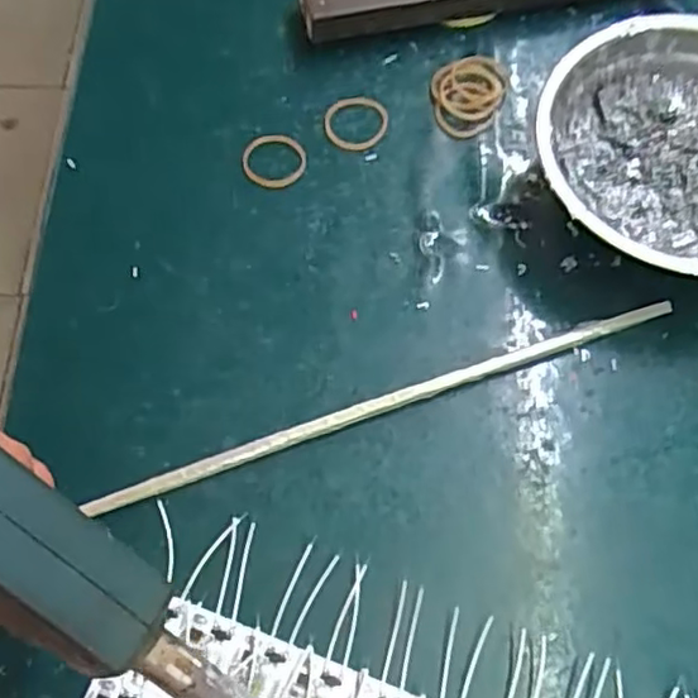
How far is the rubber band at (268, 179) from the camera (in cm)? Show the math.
Edge pixels: (240, 162), (307, 162)
Physical size ≈ 3.2 cm
Size in the image = 307 - 240 = 67 px
Focal length ≈ 770 px
Distance = focal length * physical size / size in the image = 770 * 3.2 / 67 = 36.8 cm
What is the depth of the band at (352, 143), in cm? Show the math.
Edge pixels: (322, 124), (389, 124)
Physical size ≈ 3.2 cm
Size in the image = 389 - 322 = 67 px
Distance = focal length * physical size / size in the image = 770 * 3.2 / 67 = 36.8 cm
